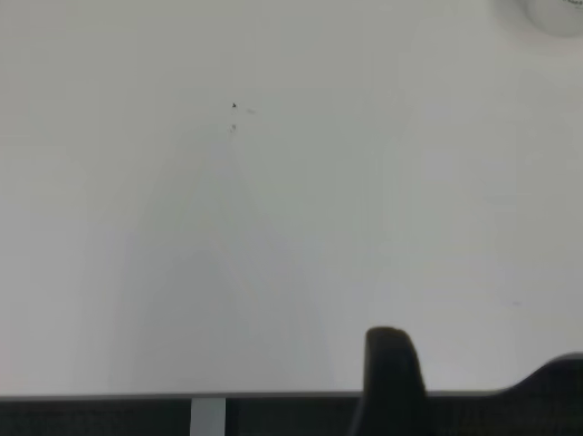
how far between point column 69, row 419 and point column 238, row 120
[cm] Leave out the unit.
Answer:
90.9
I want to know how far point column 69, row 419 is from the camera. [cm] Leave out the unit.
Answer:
125.6
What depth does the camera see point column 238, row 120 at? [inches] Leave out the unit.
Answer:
21.8
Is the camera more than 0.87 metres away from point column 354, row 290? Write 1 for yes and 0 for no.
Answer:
0
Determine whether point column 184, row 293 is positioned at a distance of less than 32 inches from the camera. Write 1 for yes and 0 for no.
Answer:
1
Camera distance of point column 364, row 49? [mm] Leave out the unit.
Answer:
586
